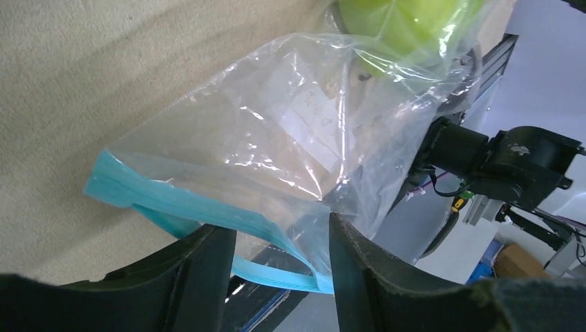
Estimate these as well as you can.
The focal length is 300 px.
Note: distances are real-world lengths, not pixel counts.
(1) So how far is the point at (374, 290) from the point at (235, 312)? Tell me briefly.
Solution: About 22.7 centimeters.
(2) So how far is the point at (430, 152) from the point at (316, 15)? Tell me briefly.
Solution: About 28.8 centimeters.
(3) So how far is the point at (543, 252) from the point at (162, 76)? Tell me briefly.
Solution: About 314.4 centimeters.
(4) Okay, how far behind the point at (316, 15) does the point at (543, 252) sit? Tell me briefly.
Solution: 221.7 centimeters farther.
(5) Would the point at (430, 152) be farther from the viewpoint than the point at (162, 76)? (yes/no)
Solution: yes
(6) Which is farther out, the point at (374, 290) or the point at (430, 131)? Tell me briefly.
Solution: The point at (430, 131) lies farther out.
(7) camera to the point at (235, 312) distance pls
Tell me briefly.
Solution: Its depth is about 25.5 centimeters.
